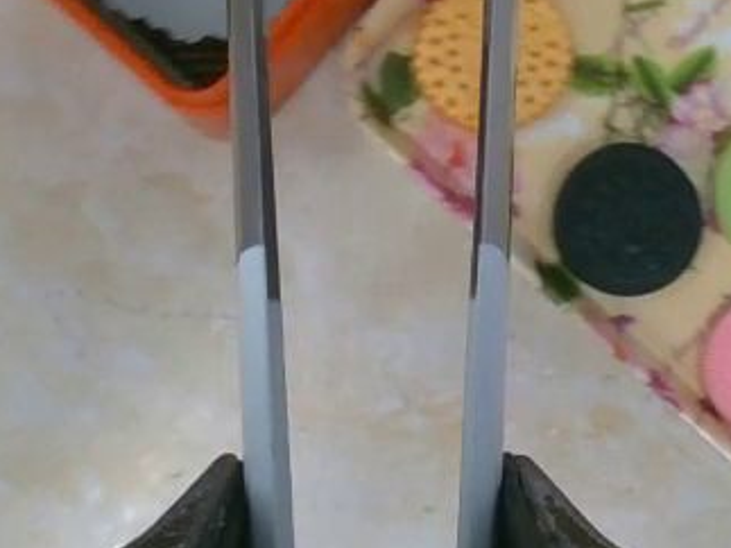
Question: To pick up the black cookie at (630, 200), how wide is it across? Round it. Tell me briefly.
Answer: Looks like 5 cm.

